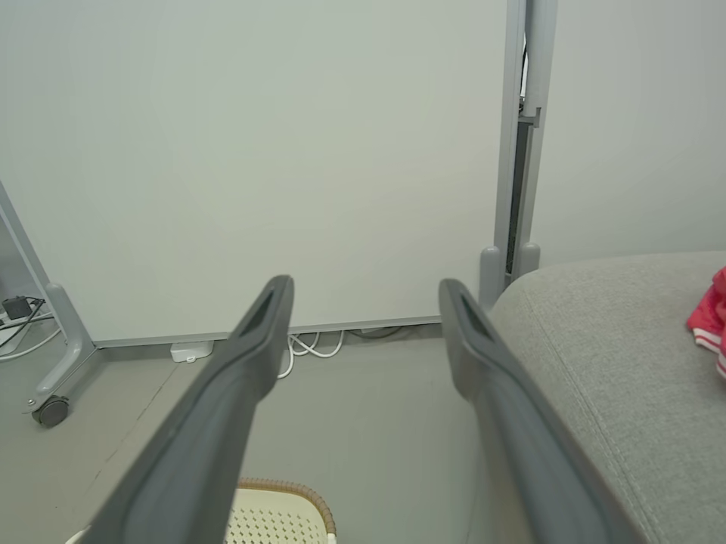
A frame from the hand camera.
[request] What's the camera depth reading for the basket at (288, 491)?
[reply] 44.1cm
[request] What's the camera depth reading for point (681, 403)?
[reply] 25.1cm
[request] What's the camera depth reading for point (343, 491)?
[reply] 59.0cm
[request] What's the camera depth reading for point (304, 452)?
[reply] 66.3cm
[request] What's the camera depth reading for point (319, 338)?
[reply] 93.7cm
